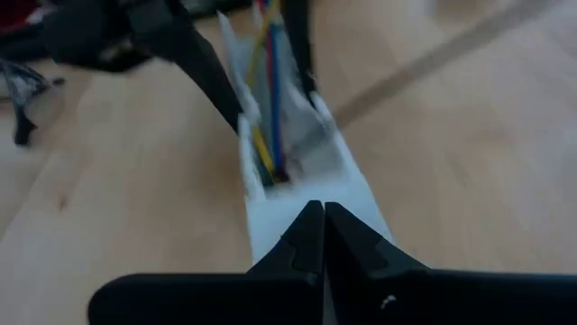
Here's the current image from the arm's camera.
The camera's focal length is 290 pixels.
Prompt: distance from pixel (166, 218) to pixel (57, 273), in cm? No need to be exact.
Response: 6 centimetres.

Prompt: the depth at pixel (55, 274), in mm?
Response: 147 millimetres.

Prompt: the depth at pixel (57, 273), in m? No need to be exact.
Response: 0.15 metres.

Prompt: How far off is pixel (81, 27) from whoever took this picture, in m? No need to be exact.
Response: 0.14 metres.

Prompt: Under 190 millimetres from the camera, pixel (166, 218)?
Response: Yes.

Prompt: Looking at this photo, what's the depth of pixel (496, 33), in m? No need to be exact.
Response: 0.19 metres.

